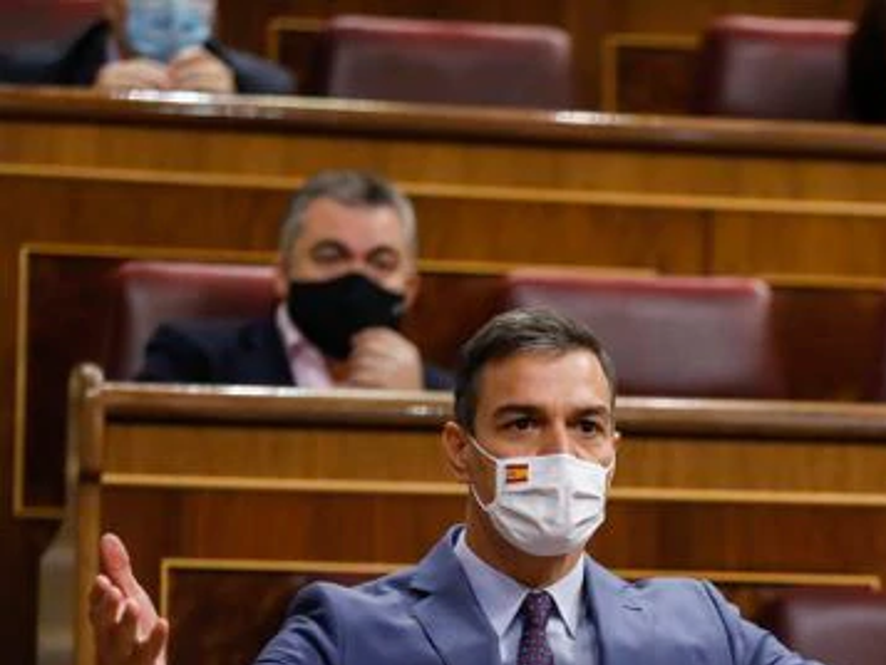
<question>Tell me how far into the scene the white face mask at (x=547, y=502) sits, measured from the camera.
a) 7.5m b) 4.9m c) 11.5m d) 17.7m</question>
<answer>b</answer>
